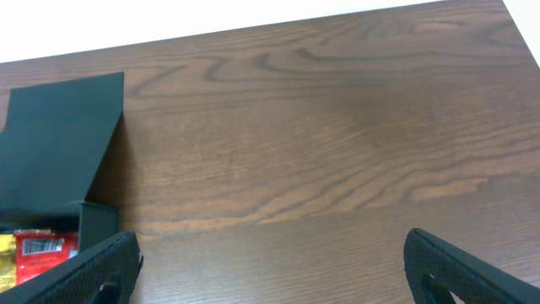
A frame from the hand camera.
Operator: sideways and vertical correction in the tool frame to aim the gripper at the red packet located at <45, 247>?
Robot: 11.3 in to the left, 7.4 in down.
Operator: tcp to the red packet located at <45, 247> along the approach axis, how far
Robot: 7.6 in.
